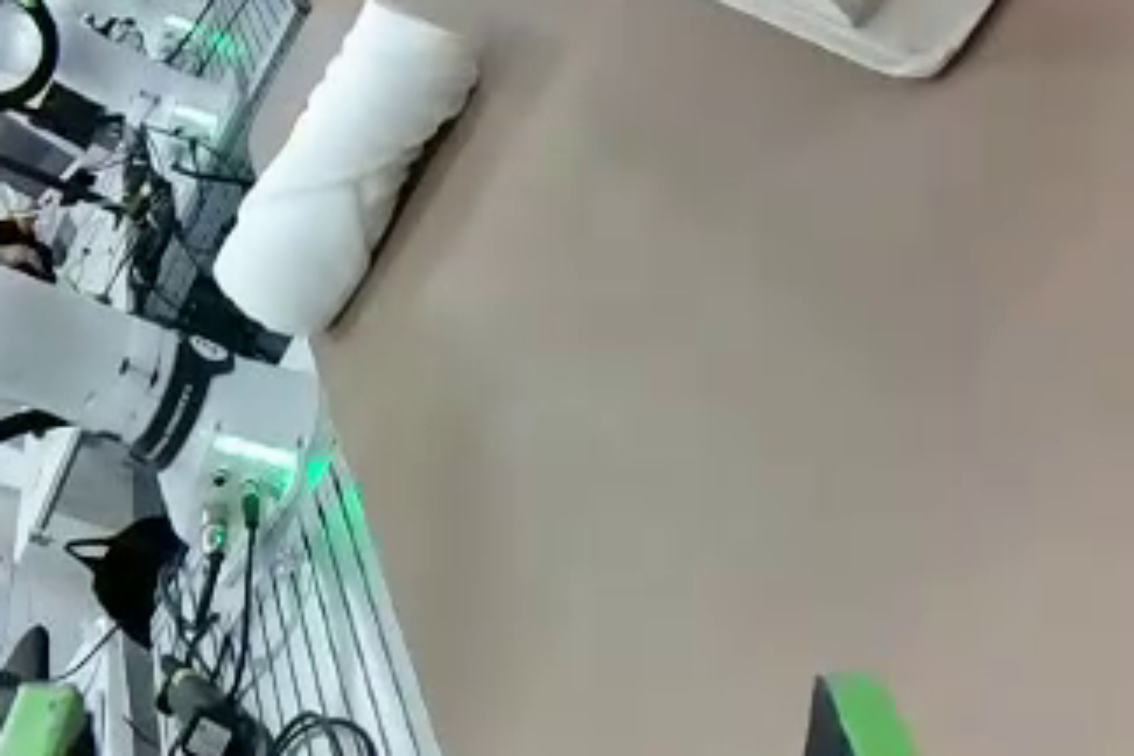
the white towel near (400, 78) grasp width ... 7.7 cm
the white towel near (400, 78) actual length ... 20.7 cm
